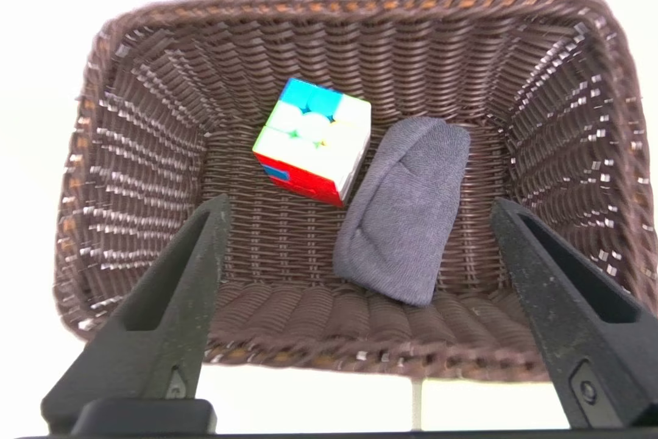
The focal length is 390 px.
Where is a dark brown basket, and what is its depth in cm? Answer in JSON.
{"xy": [514, 67], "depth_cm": 25.0}
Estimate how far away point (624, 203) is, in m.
0.189
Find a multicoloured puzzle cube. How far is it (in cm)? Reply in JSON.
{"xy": [314, 138], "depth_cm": 24.4}
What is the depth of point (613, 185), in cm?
19.5
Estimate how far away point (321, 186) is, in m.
0.257
